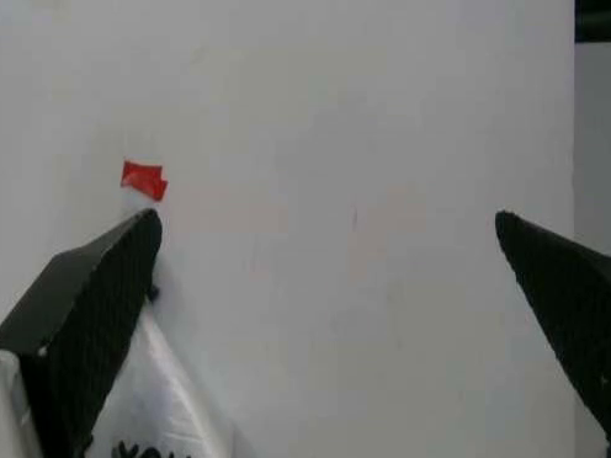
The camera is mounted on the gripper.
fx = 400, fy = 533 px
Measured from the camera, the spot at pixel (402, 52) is 51 cm away.
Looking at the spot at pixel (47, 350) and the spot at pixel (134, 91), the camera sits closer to the spot at pixel (47, 350).
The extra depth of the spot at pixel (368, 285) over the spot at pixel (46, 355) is 39 cm.
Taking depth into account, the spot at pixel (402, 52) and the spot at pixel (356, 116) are 9 cm apart.
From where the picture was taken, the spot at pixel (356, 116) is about 49 cm away.
